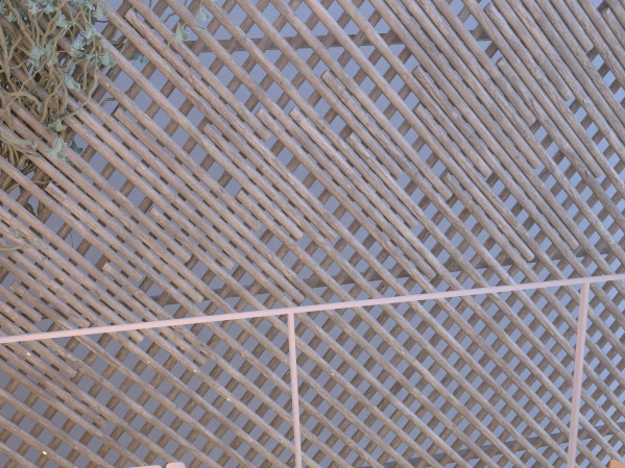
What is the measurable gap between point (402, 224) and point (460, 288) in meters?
0.35

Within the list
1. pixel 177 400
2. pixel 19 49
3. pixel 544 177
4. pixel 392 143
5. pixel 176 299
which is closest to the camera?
pixel 19 49

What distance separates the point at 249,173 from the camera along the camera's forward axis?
10.3ft

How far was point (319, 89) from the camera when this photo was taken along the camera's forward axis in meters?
3.21

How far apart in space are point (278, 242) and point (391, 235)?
4.16 feet

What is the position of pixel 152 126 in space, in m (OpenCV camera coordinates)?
(-0.51, -0.32, 3.01)

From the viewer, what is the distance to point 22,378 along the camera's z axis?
2.88 meters

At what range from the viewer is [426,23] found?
3.32 meters

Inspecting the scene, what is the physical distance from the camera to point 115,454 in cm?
436

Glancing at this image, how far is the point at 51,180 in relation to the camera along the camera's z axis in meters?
2.93

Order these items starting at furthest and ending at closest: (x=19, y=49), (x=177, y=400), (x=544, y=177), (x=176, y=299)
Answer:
(x=177, y=400) > (x=544, y=177) > (x=176, y=299) > (x=19, y=49)

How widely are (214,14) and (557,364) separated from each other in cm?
184

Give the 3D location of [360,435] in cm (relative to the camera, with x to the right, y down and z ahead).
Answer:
(20, 77, 340)

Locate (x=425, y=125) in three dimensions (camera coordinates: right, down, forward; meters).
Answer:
(0.39, -0.35, 3.37)

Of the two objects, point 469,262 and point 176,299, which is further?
point 469,262

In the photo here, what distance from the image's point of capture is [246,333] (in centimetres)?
321

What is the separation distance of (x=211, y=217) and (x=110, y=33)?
61 centimetres

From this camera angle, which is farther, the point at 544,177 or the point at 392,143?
the point at 544,177

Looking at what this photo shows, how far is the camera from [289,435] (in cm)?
329

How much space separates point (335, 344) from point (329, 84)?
0.86m

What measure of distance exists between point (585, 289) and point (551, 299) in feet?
6.40

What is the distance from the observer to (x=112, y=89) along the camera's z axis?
296cm
